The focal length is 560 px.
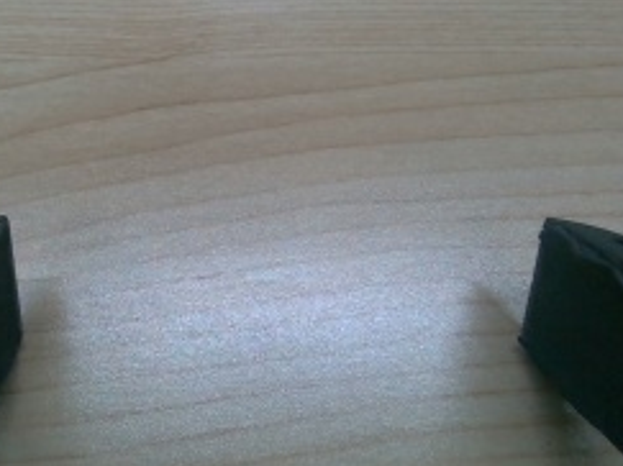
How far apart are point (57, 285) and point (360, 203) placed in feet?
0.21

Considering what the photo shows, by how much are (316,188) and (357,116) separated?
0.87 inches

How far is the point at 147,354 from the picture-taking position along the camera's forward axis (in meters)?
0.10

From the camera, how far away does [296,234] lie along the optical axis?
115 millimetres

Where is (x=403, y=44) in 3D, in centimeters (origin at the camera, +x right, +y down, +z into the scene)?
(2.2, -4.7, 14.2)

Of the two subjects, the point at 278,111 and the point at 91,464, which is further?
the point at 278,111

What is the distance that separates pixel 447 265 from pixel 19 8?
0.12 meters

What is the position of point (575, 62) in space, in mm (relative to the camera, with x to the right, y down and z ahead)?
(64, -42, 146)

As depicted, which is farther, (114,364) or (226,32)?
(226,32)

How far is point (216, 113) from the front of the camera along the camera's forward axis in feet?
0.41

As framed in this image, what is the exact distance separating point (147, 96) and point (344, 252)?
58 millimetres

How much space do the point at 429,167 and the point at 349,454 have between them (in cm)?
6.2

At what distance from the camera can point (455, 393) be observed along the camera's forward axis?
105mm

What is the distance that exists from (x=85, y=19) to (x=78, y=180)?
0.05 m

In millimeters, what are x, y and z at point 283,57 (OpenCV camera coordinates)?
(-7, -43, 135)

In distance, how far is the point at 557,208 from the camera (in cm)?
12.6

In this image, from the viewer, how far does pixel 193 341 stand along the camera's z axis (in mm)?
102

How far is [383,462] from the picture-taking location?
9.8cm

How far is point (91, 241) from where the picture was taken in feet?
0.35

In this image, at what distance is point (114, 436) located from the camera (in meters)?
0.09
